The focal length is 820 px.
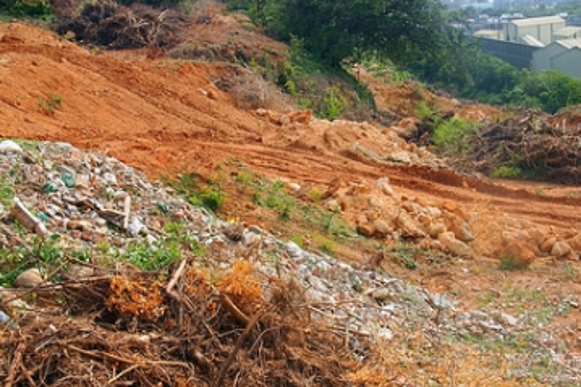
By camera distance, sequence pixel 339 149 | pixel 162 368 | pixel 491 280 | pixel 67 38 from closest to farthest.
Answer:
pixel 162 368 < pixel 491 280 < pixel 339 149 < pixel 67 38

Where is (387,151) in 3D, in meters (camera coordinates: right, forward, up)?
(1.72, 14.52, 0.74)

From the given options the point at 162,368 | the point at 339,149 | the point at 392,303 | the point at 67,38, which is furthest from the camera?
the point at 67,38

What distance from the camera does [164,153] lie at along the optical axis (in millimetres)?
10378

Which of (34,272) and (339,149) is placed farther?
(339,149)

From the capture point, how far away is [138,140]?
11.4 m

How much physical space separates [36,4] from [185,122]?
9.68 meters

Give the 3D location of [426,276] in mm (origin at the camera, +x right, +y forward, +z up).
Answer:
(1496, 9017, -908)

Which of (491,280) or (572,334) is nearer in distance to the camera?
(572,334)

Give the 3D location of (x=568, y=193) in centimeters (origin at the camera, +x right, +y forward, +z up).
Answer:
(453, 1330, 0)

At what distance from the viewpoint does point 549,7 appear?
250ft

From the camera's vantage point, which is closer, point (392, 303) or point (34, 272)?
point (34, 272)

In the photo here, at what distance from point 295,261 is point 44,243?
2.56 meters

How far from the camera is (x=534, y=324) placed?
7.85 meters

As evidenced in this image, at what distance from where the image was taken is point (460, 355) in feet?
21.8

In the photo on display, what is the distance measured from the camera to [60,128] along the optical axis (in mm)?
11299

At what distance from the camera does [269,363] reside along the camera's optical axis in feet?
16.0

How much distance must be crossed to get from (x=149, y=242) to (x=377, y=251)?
124 inches

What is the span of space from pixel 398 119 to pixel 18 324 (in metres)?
17.7

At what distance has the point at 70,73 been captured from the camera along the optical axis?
13.4 m

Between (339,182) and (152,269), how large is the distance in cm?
575

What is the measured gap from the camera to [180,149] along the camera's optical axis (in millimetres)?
10978

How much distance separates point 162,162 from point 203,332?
5.17 meters
